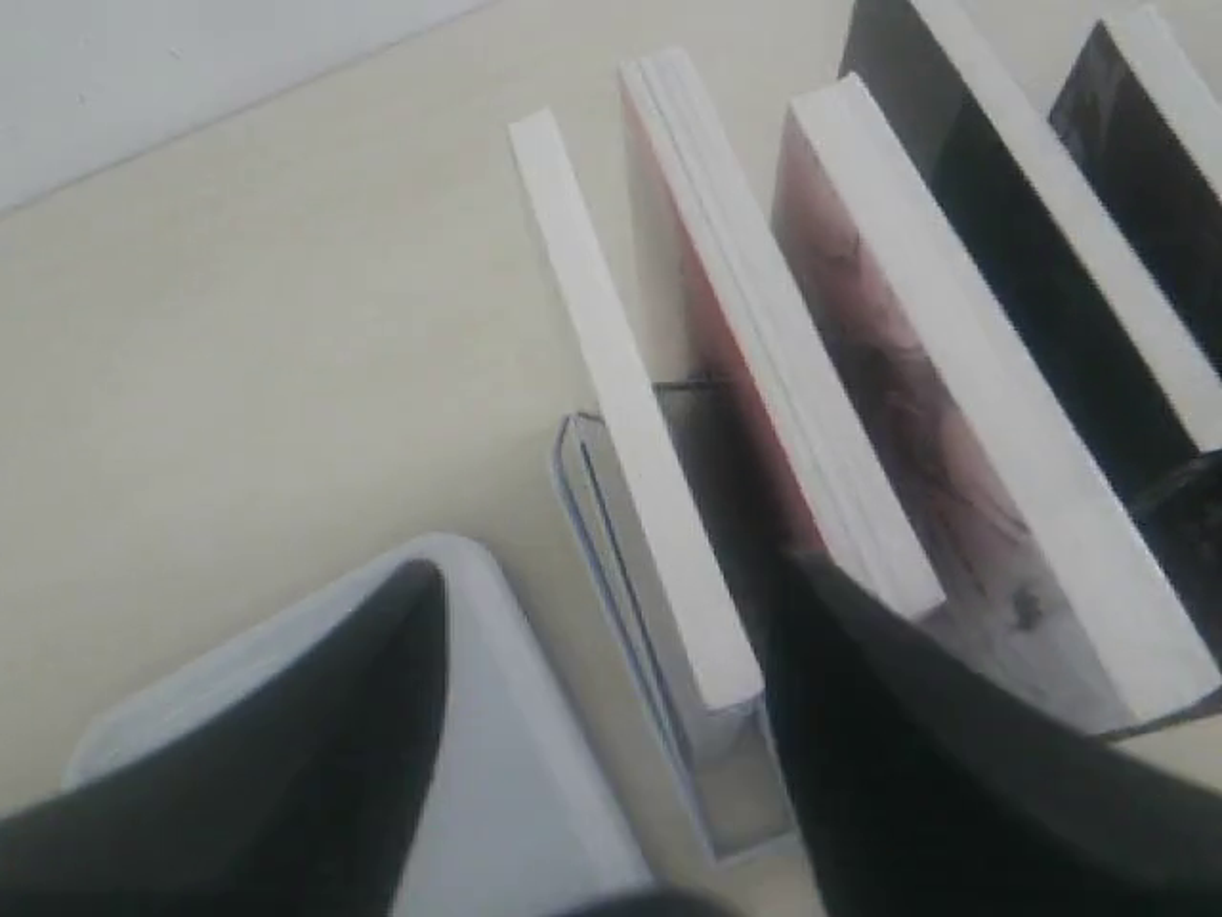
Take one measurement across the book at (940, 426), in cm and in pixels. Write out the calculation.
Physical size: about 14.3 cm
Endpoints: (781, 158), (1119, 728)
Size in pixels = sqrt((1119 - 781)^2 + (728 - 158)^2) = 663 px
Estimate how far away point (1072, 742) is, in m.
0.075
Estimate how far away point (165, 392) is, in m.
0.472
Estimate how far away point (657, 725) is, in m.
0.368
